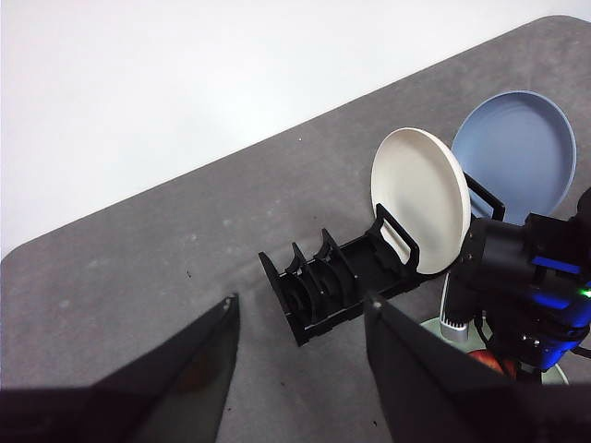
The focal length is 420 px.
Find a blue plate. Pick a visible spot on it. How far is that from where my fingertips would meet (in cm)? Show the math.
Where the fingertips would meet: at (302, 306), depth ~ 13.3 cm
Blue plate: at (513, 143), depth ~ 60.3 cm
Ahead = object depth - fingertip depth = 60.3 - 13.3 = 47.0 cm
Right of the fingertips ~ 30.2 cm
Down from the fingertips ~ -13.9 cm
Straight-line distance = sqrt(ahead**2 + right**2 + down**2) = sqrt(47.0**2 + 30.2**2 + (-13.9)**2) = 57.6 cm
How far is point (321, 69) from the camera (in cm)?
88.3
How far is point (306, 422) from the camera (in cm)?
50.7
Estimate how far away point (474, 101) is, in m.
0.861
